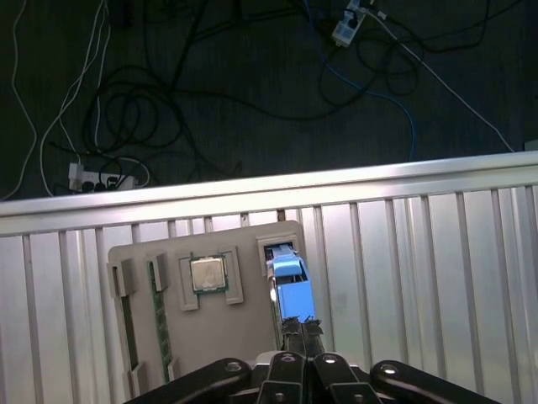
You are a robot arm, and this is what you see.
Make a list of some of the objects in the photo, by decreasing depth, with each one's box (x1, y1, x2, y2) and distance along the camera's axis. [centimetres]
1. white power strip: [332, 0, 366, 47]; 117.0 cm
2. white power strip: [69, 163, 136, 191]; 114.9 cm
3. gray plastic tray: [108, 221, 305, 397]; 35.0 cm
4. CPU chip: [190, 256, 227, 294]; 33.9 cm
5. green RAM stick: [148, 262, 171, 383]; 33.6 cm

